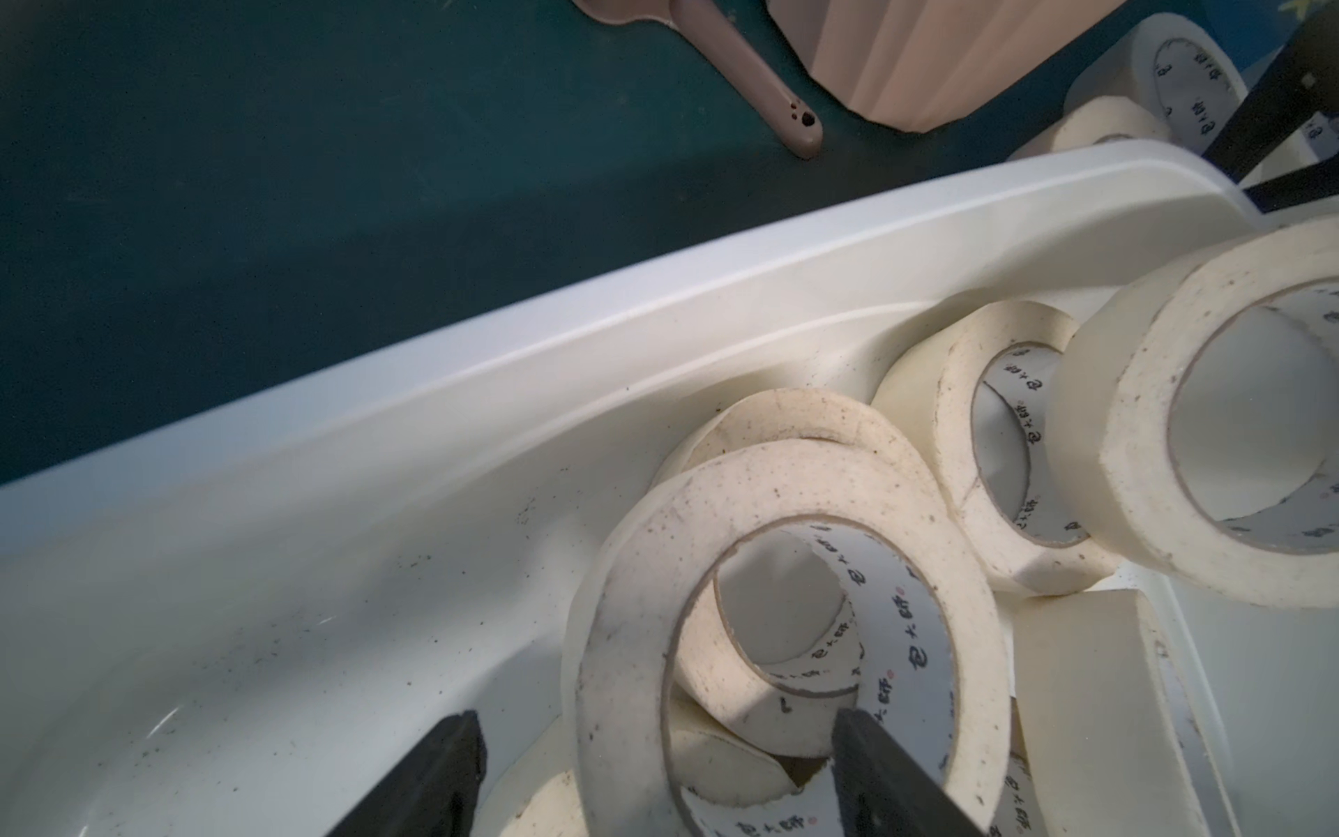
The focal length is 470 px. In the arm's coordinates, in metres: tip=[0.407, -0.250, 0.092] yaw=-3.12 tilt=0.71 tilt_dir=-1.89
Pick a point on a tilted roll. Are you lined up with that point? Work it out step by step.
Tilted roll: at (631, 624)
Going straight down, the gripper lands at: (664, 702)
Gap right in the picture ≈ -0.008 m
Gap up in the picture ≈ 0.014 m
Picture right, in the arm's axes = (cos(yaw), sin(yaw)) = (cos(-3.12), sin(-3.12)) = (-1.000, -0.022)
Picture up, in the arm's axes = (-sin(yaw), cos(yaw)) = (0.022, -1.000)
Move = gap right × picture right + gap up × picture up = -0.008 × (-1.000, -0.022) + 0.014 × (0.022, -1.000) = (0.008, -0.014) m
Target = tip + move = (0.407, -0.250) + (0.008, -0.014) = (0.415, -0.264) m
Distance to move = √(0.008² + (-0.014)²) = 0.016 m
Lined up (within 0.02 m)? 0.016 < 0.02, so yes
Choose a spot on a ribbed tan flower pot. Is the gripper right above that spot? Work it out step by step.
Ribbed tan flower pot: at (927, 57)
Going straight down, the gripper lands at: (664, 702)
Gap right in the picture ≈ 0.125 m
Gap up in the picture ≈ 0.216 m
Picture right, in the arm's axes = (cos(yaw), sin(yaw)) = (cos(-3.12), sin(-3.12)) = (-1.000, -0.022)
Picture up, in the arm's axes = (-sin(yaw), cos(yaw)) = (0.022, -1.000)
Move = gap right × picture right + gap up × picture up = 0.125 × (-1.000, -0.022) + 0.216 × (0.022, -1.000) = (-0.120, -0.219) m
Target = tip + move = (0.407, -0.250) + (-0.120, -0.219) = (0.287, -0.469) m
Distance to move = √((-0.120)² + (-0.219)²) = 0.250 m
Lined up (within 0.02 m)? 0.250 ≥ 0.02, so no
